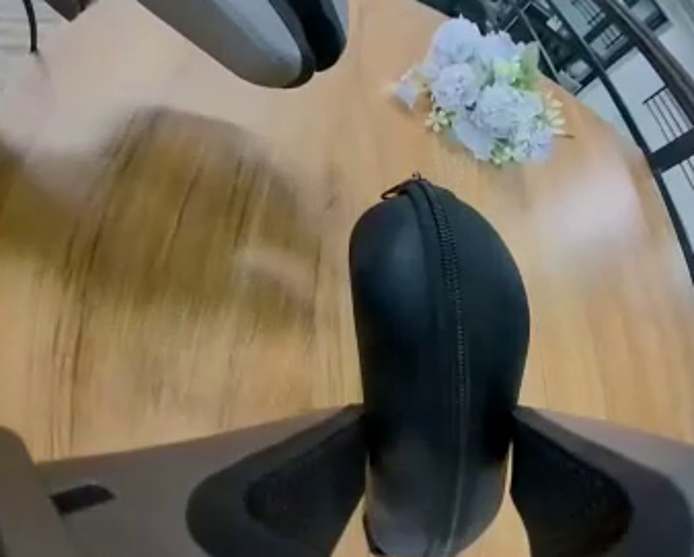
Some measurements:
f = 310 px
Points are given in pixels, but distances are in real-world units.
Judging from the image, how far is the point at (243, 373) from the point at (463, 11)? 167 cm
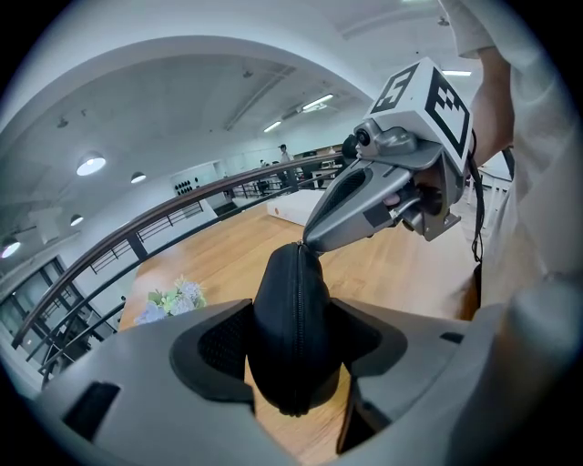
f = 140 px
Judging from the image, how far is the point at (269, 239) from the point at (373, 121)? 41 cm
